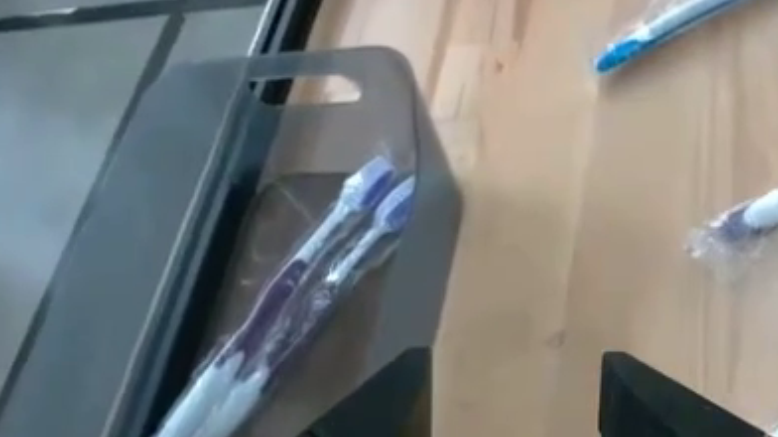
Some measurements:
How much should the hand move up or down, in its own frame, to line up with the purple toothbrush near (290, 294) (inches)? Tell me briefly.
It's 2.1 in down in the gripper's frame.
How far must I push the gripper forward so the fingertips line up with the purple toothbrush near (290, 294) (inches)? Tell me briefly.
Looks like 7.2 in.
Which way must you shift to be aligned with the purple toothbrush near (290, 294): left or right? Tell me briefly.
Should be left.
